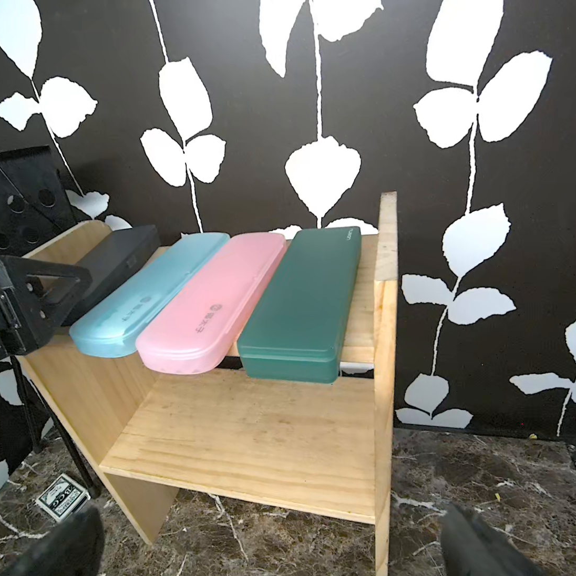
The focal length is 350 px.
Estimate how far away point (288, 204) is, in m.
0.556
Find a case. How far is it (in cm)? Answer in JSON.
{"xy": [291, 338], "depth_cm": 23.9}
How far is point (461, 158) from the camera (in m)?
0.464
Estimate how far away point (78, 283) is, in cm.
30.6
